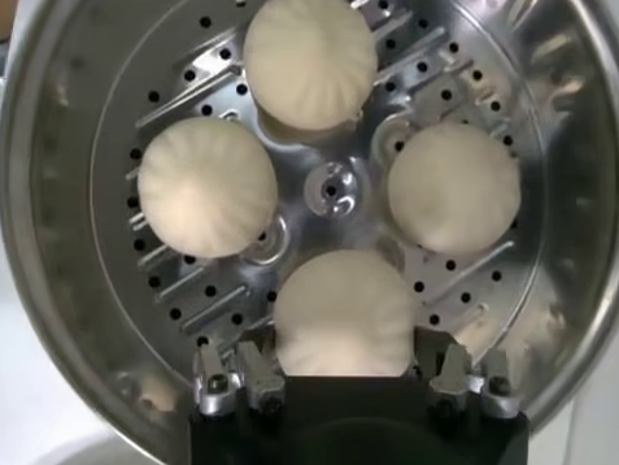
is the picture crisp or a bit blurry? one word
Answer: blurry
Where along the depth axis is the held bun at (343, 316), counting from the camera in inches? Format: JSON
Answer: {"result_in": 9.0}
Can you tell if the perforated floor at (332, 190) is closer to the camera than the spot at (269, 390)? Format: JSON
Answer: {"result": false}
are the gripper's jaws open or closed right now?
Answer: they're open, spread wide apart.
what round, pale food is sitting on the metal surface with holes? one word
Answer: buns
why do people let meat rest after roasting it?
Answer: resting helps the meat hold on to its juices when it's cut.
